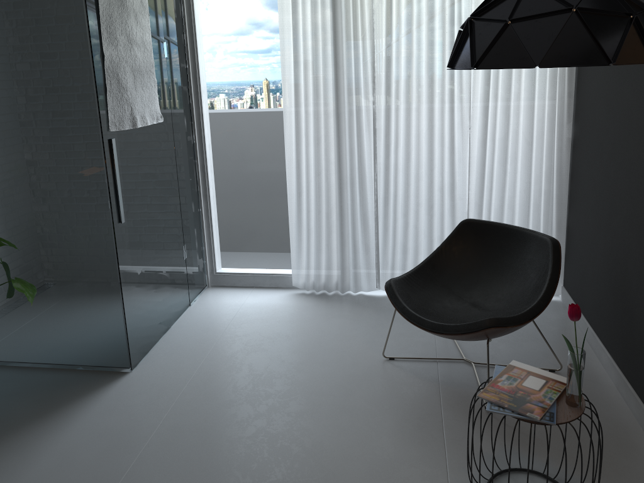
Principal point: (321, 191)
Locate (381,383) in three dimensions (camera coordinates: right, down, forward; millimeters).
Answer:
(304, 977, 2837)

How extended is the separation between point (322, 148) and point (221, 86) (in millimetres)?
843

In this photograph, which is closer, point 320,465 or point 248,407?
point 320,465

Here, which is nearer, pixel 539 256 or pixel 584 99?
pixel 539 256

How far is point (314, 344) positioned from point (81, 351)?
130cm

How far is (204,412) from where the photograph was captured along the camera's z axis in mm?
2654

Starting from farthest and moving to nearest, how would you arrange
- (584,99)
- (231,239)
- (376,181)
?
(231,239) → (376,181) → (584,99)

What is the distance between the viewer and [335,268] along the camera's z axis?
3956mm

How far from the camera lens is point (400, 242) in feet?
12.6

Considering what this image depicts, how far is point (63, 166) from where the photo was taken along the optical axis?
282 centimetres

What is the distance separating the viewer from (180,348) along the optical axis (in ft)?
10.7

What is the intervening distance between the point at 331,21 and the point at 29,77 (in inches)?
70.6

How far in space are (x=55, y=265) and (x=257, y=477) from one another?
1.57 m

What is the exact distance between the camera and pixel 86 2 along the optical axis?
2.61 metres

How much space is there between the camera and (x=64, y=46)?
267 centimetres

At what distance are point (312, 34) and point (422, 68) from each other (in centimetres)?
74

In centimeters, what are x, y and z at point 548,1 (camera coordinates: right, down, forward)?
(60, -51, 148)

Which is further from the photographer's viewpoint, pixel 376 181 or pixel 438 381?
pixel 376 181

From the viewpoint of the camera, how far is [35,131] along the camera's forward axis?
110 inches

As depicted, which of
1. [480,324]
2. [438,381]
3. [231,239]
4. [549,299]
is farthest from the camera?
[231,239]

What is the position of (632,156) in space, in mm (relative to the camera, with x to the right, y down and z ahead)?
(1422, -160, 2545)

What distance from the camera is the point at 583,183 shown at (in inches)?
129

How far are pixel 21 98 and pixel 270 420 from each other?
1987 millimetres
